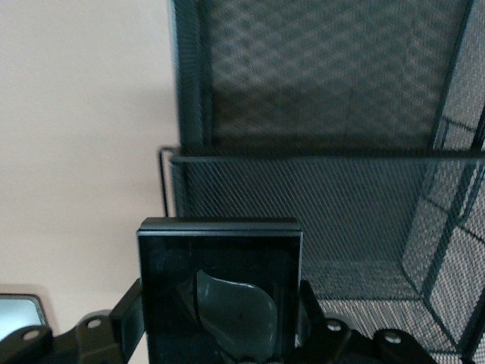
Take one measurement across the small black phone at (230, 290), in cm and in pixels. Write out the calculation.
Actual span ≈ 7.3 cm
Edge pixels: (142, 290), (298, 290)
Apparent span = 298 − 142 = 156 px
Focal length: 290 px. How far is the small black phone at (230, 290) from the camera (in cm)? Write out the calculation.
Distance from the camera = focal length × actual span / apparent span = 290 × 7.3 / 156 = 13.6 cm
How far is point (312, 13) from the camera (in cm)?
26.8
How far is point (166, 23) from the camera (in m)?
0.27
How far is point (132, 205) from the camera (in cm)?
34.7
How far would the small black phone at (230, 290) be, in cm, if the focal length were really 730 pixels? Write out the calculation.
Distance from the camera = focal length × actual span / apparent span = 730 × 7.3 / 156 = 34.2 cm
